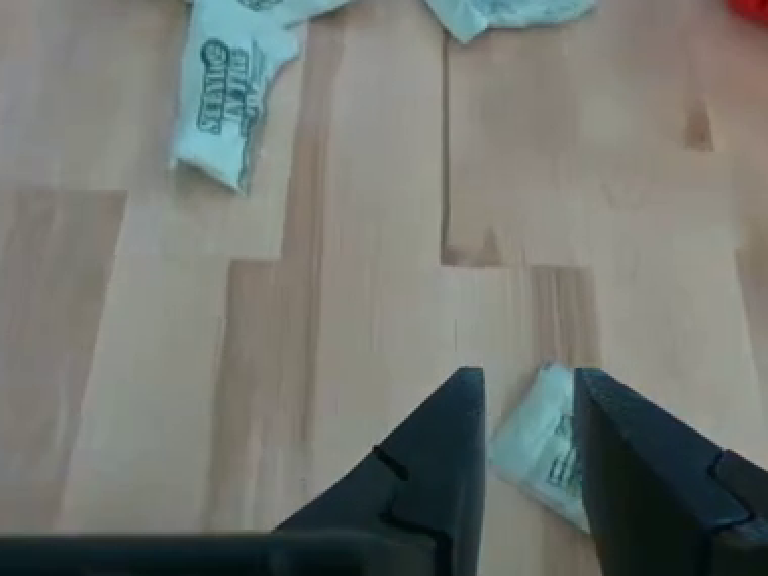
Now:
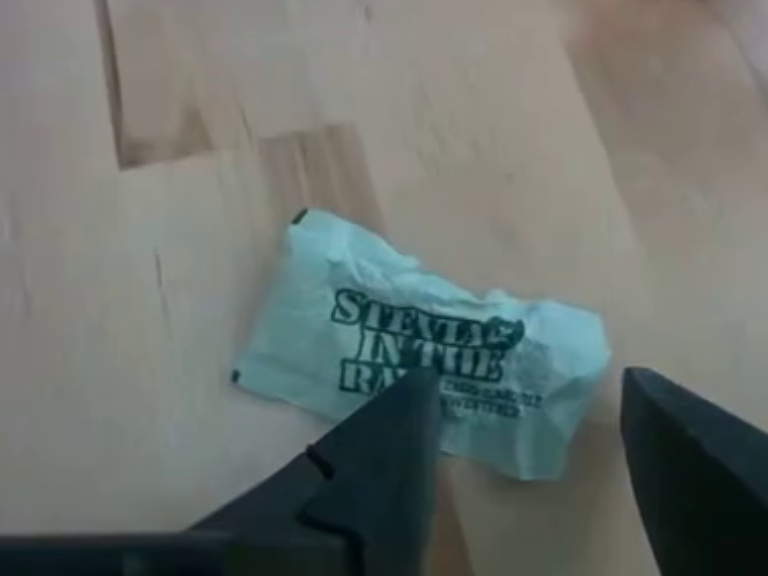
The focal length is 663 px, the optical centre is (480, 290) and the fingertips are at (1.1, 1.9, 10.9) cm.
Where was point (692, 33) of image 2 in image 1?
out of view
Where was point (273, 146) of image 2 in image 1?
[539, 273]
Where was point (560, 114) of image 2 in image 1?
[724, 298]
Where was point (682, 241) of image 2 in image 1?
out of view
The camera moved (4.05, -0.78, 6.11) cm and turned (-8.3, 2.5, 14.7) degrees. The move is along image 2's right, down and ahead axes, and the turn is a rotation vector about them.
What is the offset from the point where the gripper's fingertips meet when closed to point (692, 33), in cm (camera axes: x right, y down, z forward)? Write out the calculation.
In image 1: out of view, so can't triangulate
Estimated depth ≈ 13.3 cm
Right of the camera = (x - centre x) × depth / focal length = (692 - 480) × 13.3 / 663 = 4.3 cm
Down from the camera = (y - centre y) × depth / focal length = (33 - 290) × 13.3 / 663 = -5.2 cm
Offset = (right, down, depth) - fingertips = (4.3, -5.2, 13.3) - (1.1, 1.9, 10.9) = (3.2, -7.1, 2.4) cm
Between the fingers? no
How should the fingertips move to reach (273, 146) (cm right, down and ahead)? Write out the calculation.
In image 1: (539, 273)
Lens distortion: small
Corrected for the turn = (539, 273) rotated by (8.3, -2.5, -14.7) degrees = (492, 166)
Parallax in x = 492 - 273 = 219 px
Pixels from centre = 492 - 480 = 12 px
Depth = (focal length × move right - pixels from centre × move ahead) / parallax = (663 × 4.05 - 12 × 6.11) / 219 = (2685.15 - 73.32) / 219 = 2611.83 / 219 = 11.9 cm
Right of the camera = (x - centre x) × depth / focal length = (273 - 480) × 11.9 / 663 = -3.7 cm
Down from the camera = (y - centre y) × depth / focal length = (146 - 290) × 11.9 / 663 = -2.6 cm
Offset = (right, down, depth) - fingertips = (-3.7, -2.6, 11.9) - (1.1, 1.9, 10.9) = (-4.8, -4.5, 1.0) cm
Between the fingers? no
